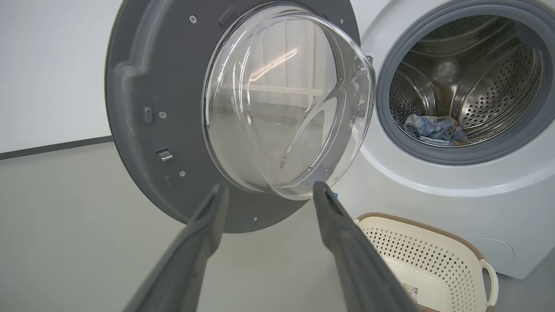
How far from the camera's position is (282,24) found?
0.25 m

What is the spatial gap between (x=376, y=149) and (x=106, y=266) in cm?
83.7

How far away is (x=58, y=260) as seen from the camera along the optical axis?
0.63 m

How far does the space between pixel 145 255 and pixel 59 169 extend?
895mm

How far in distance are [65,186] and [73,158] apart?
0.27m

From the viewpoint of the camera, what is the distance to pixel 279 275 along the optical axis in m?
0.56

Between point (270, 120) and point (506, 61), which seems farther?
point (506, 61)

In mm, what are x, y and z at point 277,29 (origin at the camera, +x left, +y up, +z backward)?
(-2, 144, -247)

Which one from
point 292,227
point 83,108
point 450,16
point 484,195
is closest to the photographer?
point 450,16

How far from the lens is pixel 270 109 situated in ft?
0.89

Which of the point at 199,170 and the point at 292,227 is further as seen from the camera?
the point at 292,227

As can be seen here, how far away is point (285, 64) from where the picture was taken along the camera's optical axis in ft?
0.88

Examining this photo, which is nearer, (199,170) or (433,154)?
(199,170)

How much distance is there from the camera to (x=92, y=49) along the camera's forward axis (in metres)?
0.97

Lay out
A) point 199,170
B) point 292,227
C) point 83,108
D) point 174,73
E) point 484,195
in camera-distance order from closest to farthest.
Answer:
point 174,73 < point 199,170 < point 484,195 < point 292,227 < point 83,108

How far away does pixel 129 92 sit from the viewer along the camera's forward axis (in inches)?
7.06

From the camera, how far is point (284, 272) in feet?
1.87

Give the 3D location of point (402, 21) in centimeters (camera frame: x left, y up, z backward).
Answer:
(-24.1, 24.8, -38.8)

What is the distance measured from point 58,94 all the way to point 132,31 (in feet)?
4.25

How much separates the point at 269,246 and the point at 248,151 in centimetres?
48.1

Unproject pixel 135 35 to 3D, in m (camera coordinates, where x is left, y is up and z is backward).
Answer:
(0.120, 0.100, -0.177)

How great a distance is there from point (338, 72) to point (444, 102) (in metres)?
0.56

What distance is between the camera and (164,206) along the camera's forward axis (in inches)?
9.35
